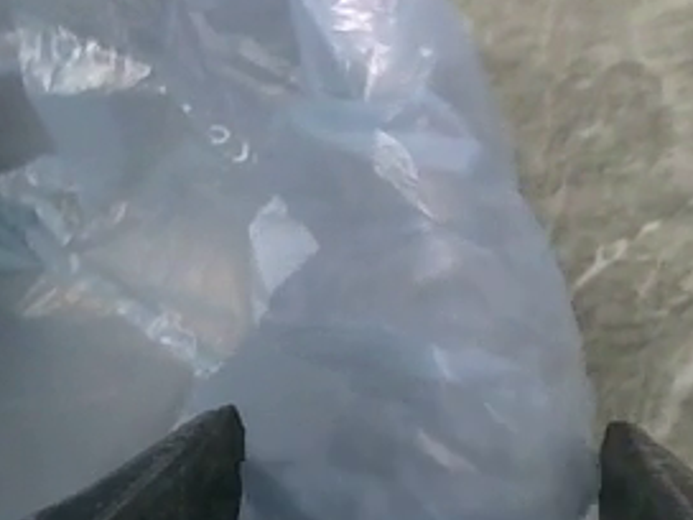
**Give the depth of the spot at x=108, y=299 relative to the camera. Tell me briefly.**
I'd say 31.6 centimeters.

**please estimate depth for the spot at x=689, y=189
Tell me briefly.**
38.3 centimeters or so.

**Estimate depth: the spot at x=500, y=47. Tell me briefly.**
Its depth is about 39.4 centimeters.

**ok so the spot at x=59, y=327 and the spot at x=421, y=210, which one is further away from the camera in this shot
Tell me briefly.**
The spot at x=59, y=327 is more distant.

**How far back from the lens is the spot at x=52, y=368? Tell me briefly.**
About 31.4 centimeters.

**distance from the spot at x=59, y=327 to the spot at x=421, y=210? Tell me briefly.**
My estimate is 20.6 centimeters.

